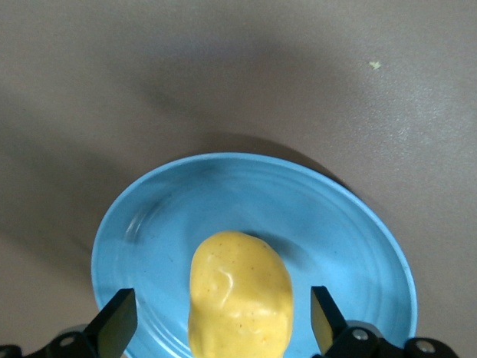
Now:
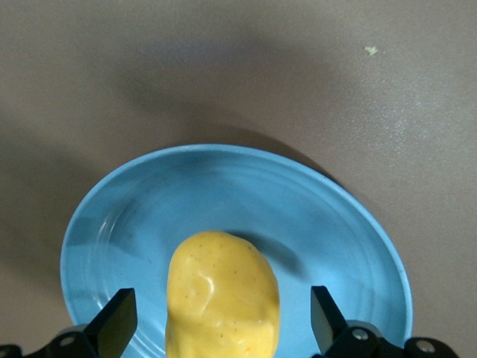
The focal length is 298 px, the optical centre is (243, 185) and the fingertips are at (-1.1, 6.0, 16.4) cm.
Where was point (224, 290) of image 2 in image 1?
[242, 284]
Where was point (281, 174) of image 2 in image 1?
[292, 178]
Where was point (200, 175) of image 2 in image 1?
[218, 180]
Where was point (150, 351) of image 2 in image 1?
[171, 344]
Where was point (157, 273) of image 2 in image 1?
[178, 270]
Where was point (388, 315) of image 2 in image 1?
[395, 310]
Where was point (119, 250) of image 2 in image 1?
[143, 250]
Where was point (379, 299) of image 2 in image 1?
[386, 295]
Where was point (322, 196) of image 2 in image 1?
[331, 198]
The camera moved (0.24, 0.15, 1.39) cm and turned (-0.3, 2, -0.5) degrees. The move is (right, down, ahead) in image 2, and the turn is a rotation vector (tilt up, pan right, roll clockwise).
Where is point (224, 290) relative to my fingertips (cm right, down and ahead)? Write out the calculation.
Match in image 1: (242, 284)
Lens distortion: small
Corrected for the turn = (242, 284) rotated by (0.3, -2, 0.5) degrees = (231, 282)
Parallax in y = 282 - 290 = -8 px, too small to triangulate
Depth by eye: about 13.3 cm
Right of the camera = (x - centre x) * depth / focal length = (224 - 243) * 13.3 / 298 = -0.8 cm
Down from the camera = (y - centre y) * depth / focal length = (290 - 185) * 13.3 / 298 = 4.7 cm
From the fingertips = (right, down, depth) - fingertips = (-0.8, 4.7, 13.3) - (-1.1, 6.0, 16.4) = (0.3, -1.3, -3.1) cm
Would closing now pinch that exact spot? maybe
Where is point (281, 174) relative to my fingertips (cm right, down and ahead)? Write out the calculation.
Match in image 1: (292, 178)
Lens distortion: small
Corrected for the turn = (292, 178) rotated by (0.3, -2, 0.5) degrees = (281, 177)
Parallax in y = 177 - 174 = 3 px, too small to triangulate
Depth by eye: about 14.7 cm
Right of the camera = (x - centre x) * depth / focal length = (281 - 243) * 14.7 / 298 = 1.9 cm
Down from the camera = (y - centre y) * depth / focal length = (174 - 185) * 14.7 / 298 = -0.5 cm
From the fingertips = (right, down, depth) - fingertips = (1.9, -0.5, 14.7) - (-1.1, 6.0, 16.4) = (3.0, -6.5, -1.7) cm
Would closing now pinch that exact spot? no
